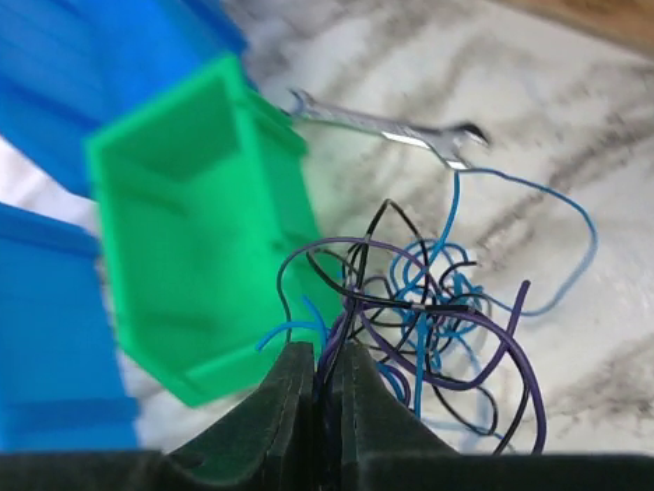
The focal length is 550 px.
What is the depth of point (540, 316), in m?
0.304
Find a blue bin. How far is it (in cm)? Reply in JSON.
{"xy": [10, 367], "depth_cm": 32.9}
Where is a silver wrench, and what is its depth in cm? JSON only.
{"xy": [442, 141], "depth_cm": 33.7}
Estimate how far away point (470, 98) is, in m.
0.337
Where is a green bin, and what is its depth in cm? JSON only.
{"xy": [200, 192], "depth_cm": 40.6}
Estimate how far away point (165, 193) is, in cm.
39.2
